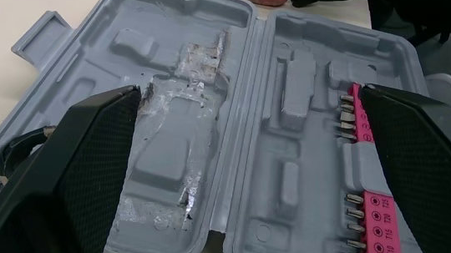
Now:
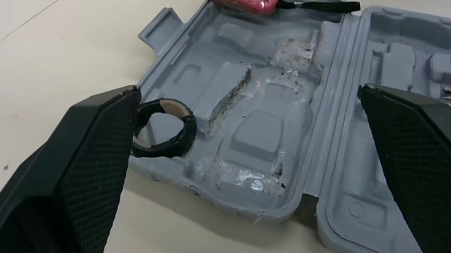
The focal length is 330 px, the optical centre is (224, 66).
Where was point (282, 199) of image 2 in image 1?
[188, 234]
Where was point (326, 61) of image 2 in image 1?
[232, 72]
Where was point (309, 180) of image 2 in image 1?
[216, 211]
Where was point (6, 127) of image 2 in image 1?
out of view
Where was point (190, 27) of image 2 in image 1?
[82, 32]
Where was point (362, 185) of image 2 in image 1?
[269, 206]
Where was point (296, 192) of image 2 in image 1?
[203, 230]
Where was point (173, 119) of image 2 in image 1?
hidden
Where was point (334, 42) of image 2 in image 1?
[240, 48]
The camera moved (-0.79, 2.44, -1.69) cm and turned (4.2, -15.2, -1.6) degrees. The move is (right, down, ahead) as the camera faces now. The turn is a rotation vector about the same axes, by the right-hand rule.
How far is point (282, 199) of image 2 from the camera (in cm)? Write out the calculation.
In image 1: (188, 234)
Lens distortion: small
Corrected for the turn = (188, 234) rotated by (-4.2, 15.2, 1.6) degrees = (271, 267)
Disparity in y = 267 − 199 = 68 px
Pixels from centre = 267 − 66 = 201 px
Depth = (focal length × move down − pixels from centre × move ahead) ÷ disparity = (330 × 2.44 − 201 × (-1.69)) ÷ 68 = (805.2 − (-339.69)) ÷ 68 = 1144.89 ÷ 68 = 16.8 cm
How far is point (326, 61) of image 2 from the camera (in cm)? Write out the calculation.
In image 1: (232, 72)
Lens distortion: small
Corrected for the turn = (232, 72) rotated by (-4.2, 15.2, 1.6) degrees = (322, 99)
Disparity in y = 99 − 61 = 38 px
Pixels from centre = 99 − 66 = 33 px
Depth = (focal length × move down − pixels from centre × move ahead) ÷ disparity = (330 × 2.44 − 33 × (-1.69)) ÷ 38 = (805.2 − (-55.77)) ÷ 38 = 860.97 ÷ 38 = 22.7 cm
